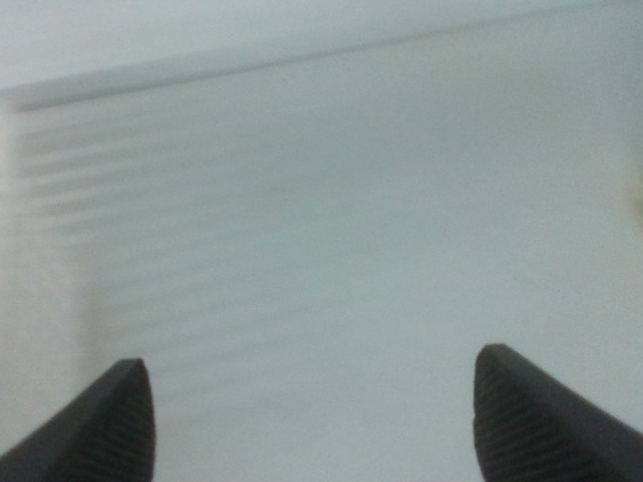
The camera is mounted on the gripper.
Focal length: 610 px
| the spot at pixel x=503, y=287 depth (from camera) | 39.7 centimetres. |
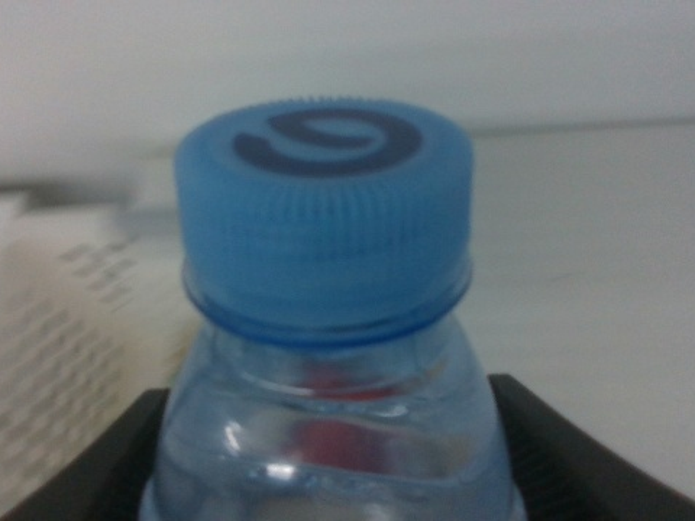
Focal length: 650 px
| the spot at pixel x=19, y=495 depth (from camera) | 30.1 centimetres. |
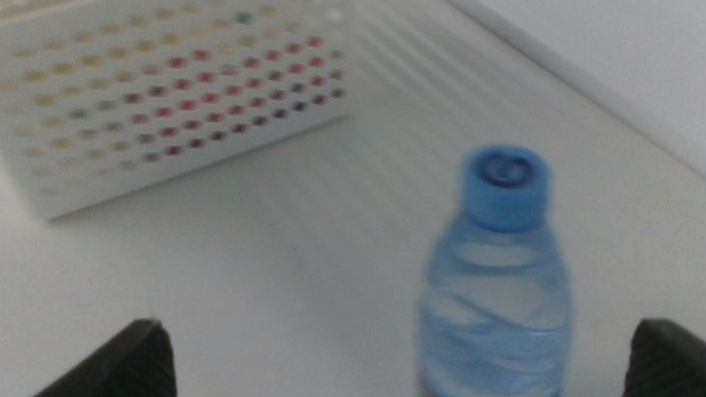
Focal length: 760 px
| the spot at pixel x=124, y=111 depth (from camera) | 46.0 centimetres. |
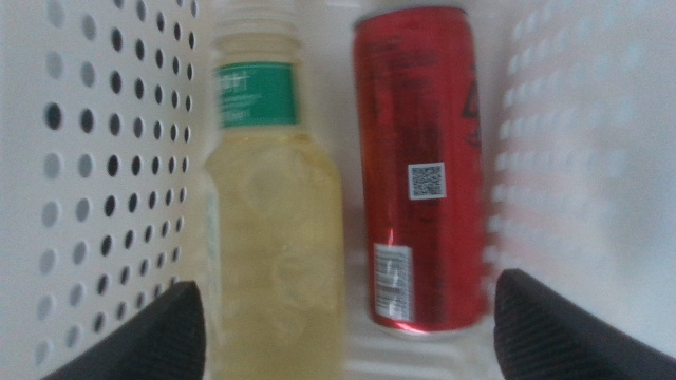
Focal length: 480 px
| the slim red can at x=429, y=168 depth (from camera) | 20.8 centimetres. |
